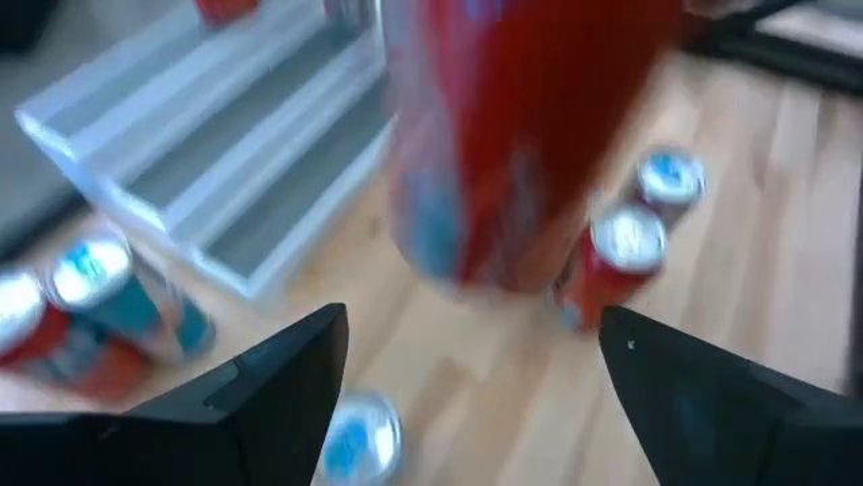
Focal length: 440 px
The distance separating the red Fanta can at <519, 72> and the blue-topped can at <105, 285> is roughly 29.5 cm.
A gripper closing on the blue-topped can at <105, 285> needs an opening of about 5.1 cm.
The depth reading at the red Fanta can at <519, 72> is 8.4 cm.
